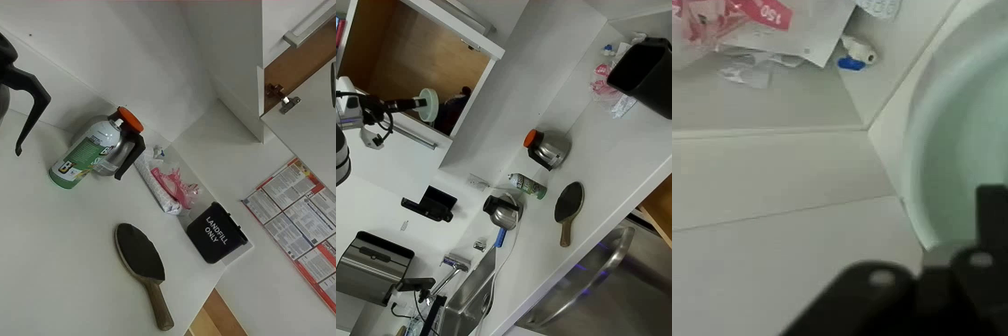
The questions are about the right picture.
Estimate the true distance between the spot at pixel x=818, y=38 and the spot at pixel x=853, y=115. 12.7 cm
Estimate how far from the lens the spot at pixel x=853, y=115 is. 99.0 cm
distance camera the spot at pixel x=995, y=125 16.9 cm
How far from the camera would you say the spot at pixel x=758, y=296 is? 35.7 cm
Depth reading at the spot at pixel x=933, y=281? 12.6 cm
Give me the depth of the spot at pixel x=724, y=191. 83.1 cm
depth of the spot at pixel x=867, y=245 39.9 cm
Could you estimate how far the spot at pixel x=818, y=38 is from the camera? 93.8 cm
